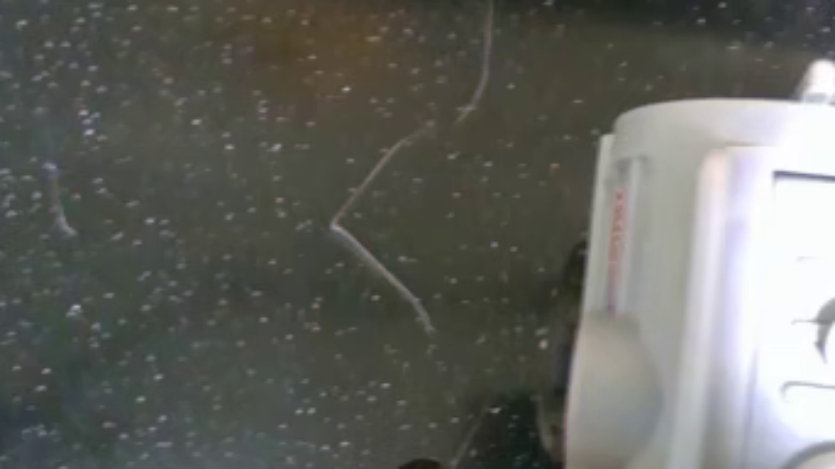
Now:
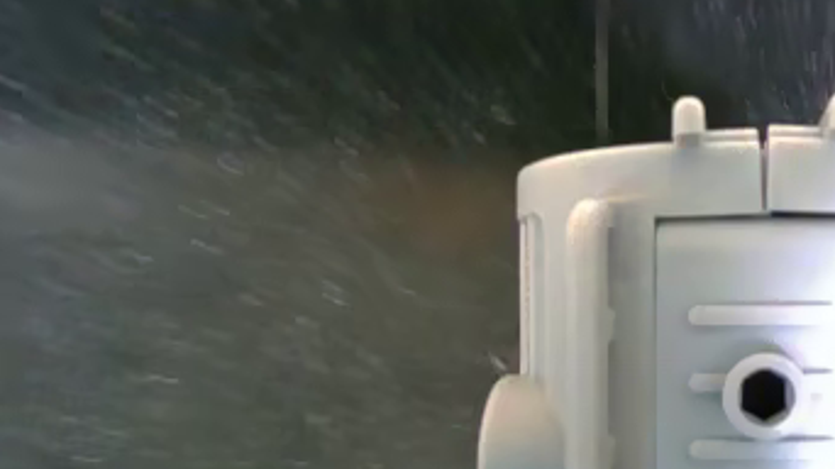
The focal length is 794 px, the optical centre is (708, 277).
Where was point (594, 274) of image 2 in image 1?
moved
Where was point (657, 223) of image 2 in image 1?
moved
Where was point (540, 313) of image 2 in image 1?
moved
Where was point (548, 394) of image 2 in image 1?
moved
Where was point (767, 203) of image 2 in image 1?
moved
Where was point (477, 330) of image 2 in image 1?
[305, 183]
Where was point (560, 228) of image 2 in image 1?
moved
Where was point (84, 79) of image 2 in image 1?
out of view
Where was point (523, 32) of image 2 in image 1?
out of view
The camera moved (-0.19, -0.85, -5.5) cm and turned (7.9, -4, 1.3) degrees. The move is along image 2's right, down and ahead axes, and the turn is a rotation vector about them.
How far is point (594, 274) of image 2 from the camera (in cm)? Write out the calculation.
Same point in image 1: it moved, so can't triangulate
Estimated depth: about 7.3 cm
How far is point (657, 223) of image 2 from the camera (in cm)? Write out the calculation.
Same point in image 1: it moved, so can't triangulate
Estimated depth: about 7.5 cm
